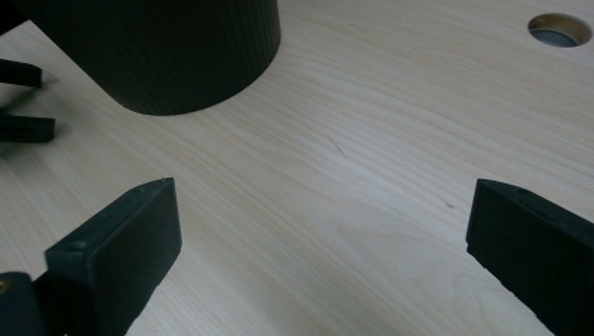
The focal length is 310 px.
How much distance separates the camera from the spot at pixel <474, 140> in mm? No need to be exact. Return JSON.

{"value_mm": 228}

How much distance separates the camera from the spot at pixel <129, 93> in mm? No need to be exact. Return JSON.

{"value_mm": 257}

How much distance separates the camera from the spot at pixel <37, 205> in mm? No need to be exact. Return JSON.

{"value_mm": 247}

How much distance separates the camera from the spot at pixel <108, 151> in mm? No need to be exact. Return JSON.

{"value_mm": 267}

